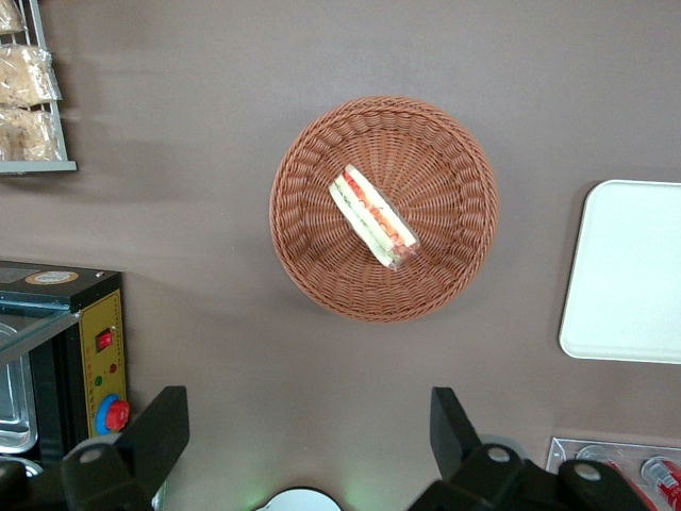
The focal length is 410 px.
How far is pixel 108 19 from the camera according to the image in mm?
541

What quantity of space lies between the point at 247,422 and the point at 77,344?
287mm

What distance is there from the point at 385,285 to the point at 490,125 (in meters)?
0.261

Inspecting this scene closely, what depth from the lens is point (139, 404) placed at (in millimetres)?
680

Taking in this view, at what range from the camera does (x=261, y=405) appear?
672 millimetres

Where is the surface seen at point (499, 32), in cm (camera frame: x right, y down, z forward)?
(20.0, -29.2, 52.4)

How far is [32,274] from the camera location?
1.900 feet

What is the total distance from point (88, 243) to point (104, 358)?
0.568 feet

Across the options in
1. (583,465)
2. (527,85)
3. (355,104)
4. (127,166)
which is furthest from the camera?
(127,166)

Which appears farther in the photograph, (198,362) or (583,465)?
(198,362)

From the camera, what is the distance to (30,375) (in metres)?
0.525

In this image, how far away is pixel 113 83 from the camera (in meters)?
0.560

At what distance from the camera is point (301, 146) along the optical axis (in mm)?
515

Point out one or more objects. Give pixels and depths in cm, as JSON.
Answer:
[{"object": "black machine", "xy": [92, 352], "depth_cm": 55.8}]

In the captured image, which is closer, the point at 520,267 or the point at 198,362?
the point at 520,267

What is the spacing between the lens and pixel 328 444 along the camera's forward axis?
685mm

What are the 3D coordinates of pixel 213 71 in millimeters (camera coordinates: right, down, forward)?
(-174, -254, 551)

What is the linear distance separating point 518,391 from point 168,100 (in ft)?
2.209
